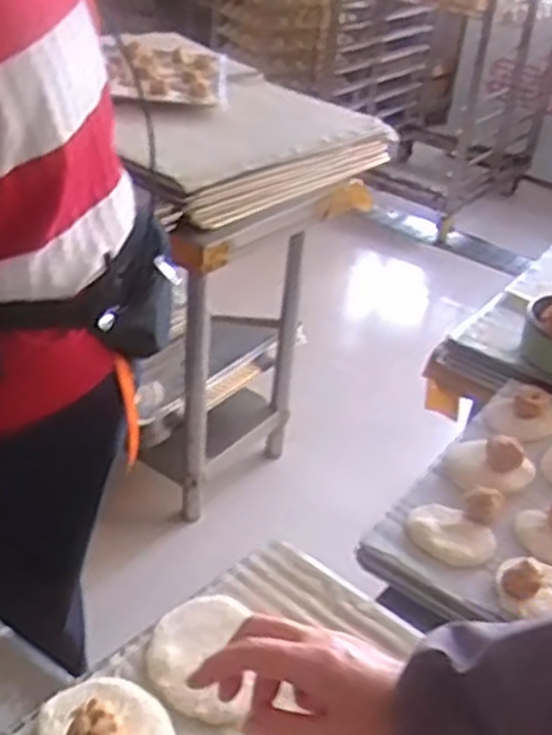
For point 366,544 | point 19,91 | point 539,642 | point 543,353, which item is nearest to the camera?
point 539,642

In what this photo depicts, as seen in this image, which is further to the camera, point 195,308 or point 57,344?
point 195,308

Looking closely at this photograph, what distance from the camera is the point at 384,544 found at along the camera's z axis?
0.834 metres

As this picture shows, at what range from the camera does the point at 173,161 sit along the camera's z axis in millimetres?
1650

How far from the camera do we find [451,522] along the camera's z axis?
847mm

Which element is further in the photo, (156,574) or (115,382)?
(156,574)

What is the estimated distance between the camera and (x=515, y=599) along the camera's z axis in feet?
2.527

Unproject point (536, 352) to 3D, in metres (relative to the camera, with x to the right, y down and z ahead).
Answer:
(0.342, -0.020, 1.100)

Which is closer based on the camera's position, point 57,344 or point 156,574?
point 57,344

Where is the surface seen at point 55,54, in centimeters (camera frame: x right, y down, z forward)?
(-19.5, -27.8, 77.5)

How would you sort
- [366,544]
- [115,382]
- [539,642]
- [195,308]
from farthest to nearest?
1. [195,308]
2. [115,382]
3. [366,544]
4. [539,642]

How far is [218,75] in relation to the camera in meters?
2.017

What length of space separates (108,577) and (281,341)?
716mm

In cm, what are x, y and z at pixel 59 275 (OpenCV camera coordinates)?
(-20.6, -8.7, 82.1)

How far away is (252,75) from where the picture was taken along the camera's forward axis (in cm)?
206.3

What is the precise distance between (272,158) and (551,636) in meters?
1.338

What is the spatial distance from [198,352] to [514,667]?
1.410 m

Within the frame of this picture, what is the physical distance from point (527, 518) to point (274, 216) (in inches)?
37.47

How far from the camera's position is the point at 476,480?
931 millimetres

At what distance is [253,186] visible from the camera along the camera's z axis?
62.72 inches

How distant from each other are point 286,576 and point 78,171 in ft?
1.412

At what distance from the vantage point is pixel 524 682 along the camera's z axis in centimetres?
43.2

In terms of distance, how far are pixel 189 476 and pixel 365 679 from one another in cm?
150.1
